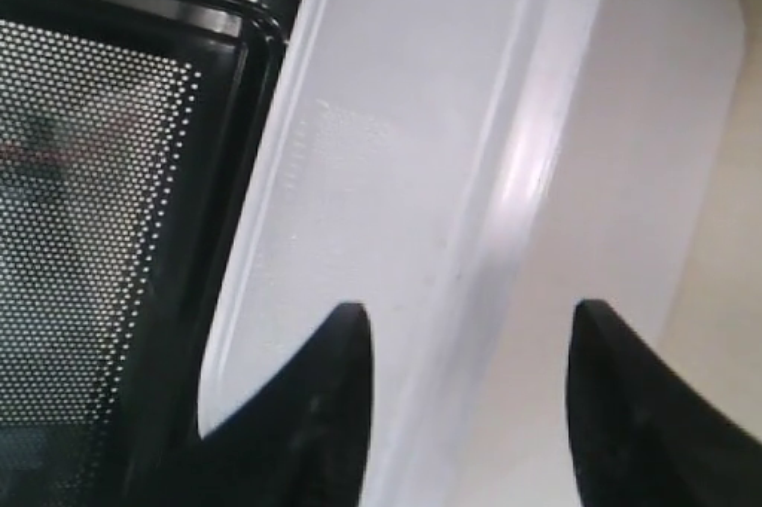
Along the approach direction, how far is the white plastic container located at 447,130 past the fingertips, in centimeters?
5.6 cm in the pointing direction.
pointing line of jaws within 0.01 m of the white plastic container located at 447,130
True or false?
False.
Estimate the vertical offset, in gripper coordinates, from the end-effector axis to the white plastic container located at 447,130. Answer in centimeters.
Move the gripper 2.0 cm up.
